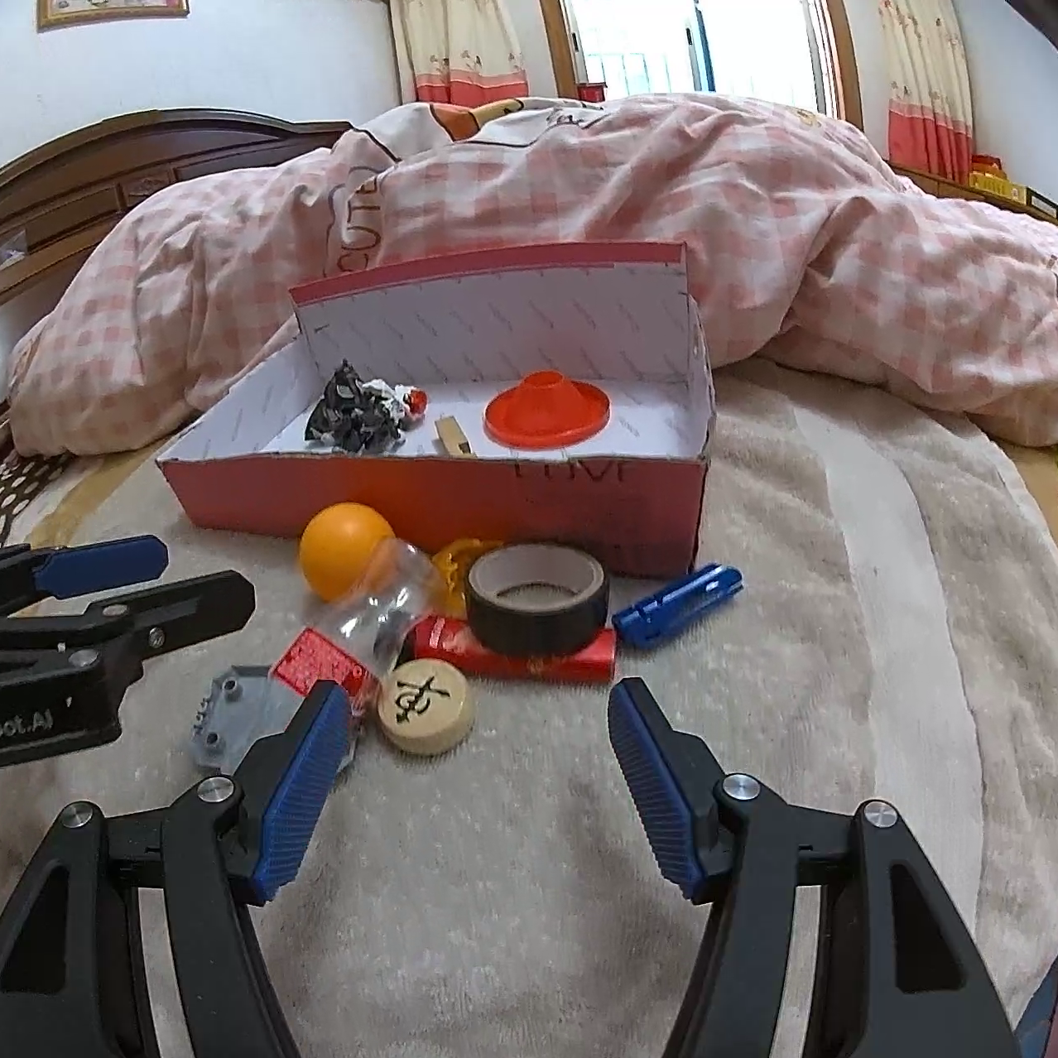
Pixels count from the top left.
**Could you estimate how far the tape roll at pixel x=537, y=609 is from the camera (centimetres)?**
14.9 cm, roughly.

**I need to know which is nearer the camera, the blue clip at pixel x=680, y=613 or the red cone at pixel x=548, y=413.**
Closer: the blue clip

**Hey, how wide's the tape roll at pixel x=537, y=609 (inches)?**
Something like 1.8 in.

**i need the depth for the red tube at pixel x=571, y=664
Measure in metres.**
Around 0.157 m.

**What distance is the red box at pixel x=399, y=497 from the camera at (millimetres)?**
197 mm, roughly.

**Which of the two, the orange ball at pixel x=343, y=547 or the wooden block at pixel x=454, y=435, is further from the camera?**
That's the wooden block.

